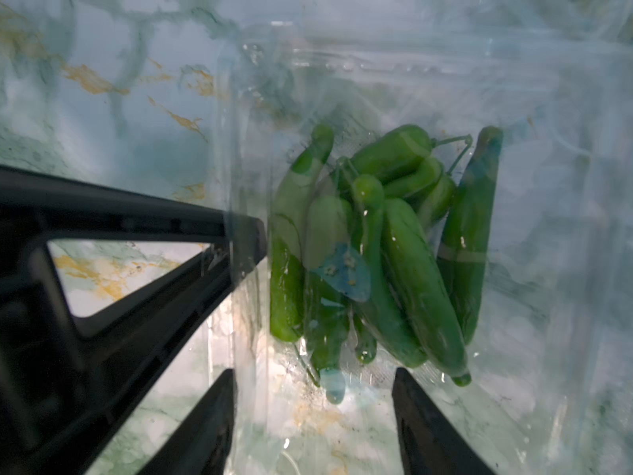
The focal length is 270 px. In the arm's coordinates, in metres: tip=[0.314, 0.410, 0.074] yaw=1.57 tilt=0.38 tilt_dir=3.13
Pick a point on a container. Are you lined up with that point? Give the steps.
Container: pixel (563, 93)
Spot straight below the gripper: (306, 347)
Gap right in the picture ≈ 0.136 m
Gap up in the picture ≈ 0.117 m
Picture right, in the arm's axes = (cos(yaw), sin(yaw)) = (cos(1.57), sin(1.57)) = (0.001, 1.000)
Picture up, in the arm's axes = (-sin(yaw), cos(yaw)) = (-1.000, 0.001)
Move = gap right * picture right + gap up * picture up = 0.136 * (0.001, 1.000) + 0.117 * (-1.000, 0.001) = (-0.117, 0.136) m
Target = tip + move = (0.314, 0.410) + (-0.117, 0.136) = (0.197, 0.546) m
Distance to move = sqrt((-0.117)^2 + 0.136^2) = 0.179 m
Lined up (within 0.02 m)? 0.179 >= 0.02, so no
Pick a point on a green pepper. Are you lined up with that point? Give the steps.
Green pepper: pixel (463, 249)
Spot straight below the gripper: (306, 347)
Gap right in the picture ≈ 0.069 m
Gap up in the picture ≈ 0.042 m
Picture right, in the arm's axes = (cos(yaw), sin(yaw)) = (cos(1.57), sin(1.57)) = (0.001, 1.000)
Picture up, in the arm's axes = (-sin(yaw), cos(yaw)) = (-1.000, 0.001)
Move = gap right * picture right + gap up * picture up = 0.069 * (0.001, 1.000) + 0.042 * (-1.000, 0.001) = (-0.042, 0.069) m
Target = tip + move = (0.314, 0.410) + (-0.042, 0.069) = (0.272, 0.479) m
Distance to move = sqrt((-0.042)^2 + 0.069^2) = 0.081 m
Lined up (within 0.02 m)? 0.081 >= 0.02, so no
